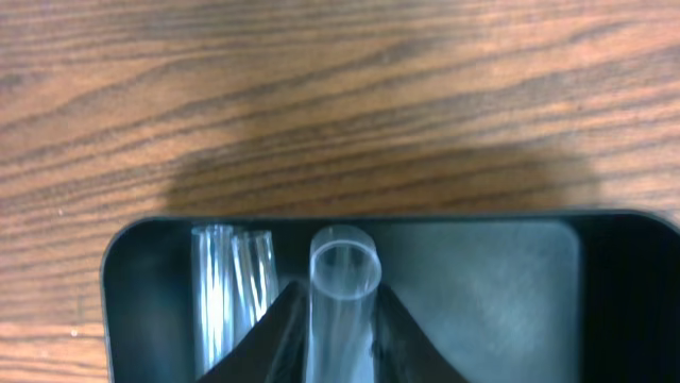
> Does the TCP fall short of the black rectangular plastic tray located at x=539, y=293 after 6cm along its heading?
no
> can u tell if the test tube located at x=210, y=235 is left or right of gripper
left
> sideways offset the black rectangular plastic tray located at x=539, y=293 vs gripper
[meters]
0.081 to the right
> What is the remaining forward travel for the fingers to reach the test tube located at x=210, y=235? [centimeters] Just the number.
3.9
